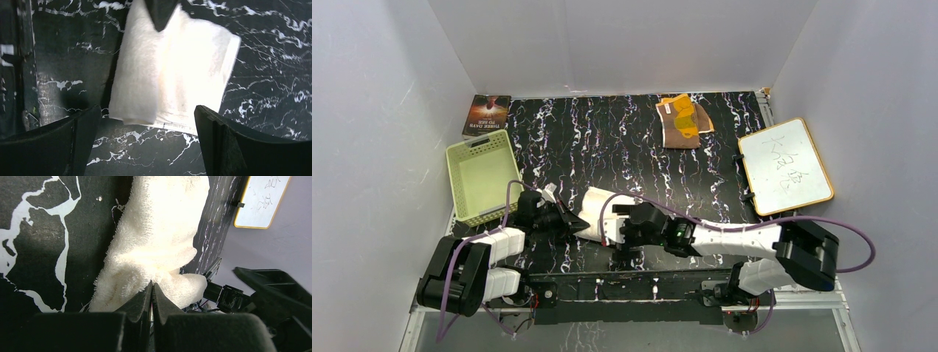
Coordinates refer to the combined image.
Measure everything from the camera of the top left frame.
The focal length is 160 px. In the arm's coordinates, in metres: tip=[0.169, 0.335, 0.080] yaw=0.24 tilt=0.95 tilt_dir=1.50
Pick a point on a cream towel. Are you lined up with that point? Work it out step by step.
Cream towel: at (172, 72)
Spot straight below the gripper: (142, 106)
Offset right in the image ~ 0.056 m
Offset up in the image ~ 0.041 m
Image right, in the arm's axes = (cos(yaw), sin(yaw)) = (cos(0.24), sin(0.24)) = (0.971, 0.238)
Image up, in the arm's axes = (-sin(yaw), cos(yaw)) = (-0.238, 0.971)
Move = offset right * image right + offset up * image up = 0.056 * (0.971, 0.238) + 0.041 * (-0.238, 0.971) = (0.045, 0.053) m
Target = tip + move = (0.169, 0.335) + (0.045, 0.053) = (0.214, 0.388) m
Distance to move = sqrt(0.045**2 + 0.053**2) = 0.070 m
Lined up (within 0.02 m)? 0.070 >= 0.02, so no
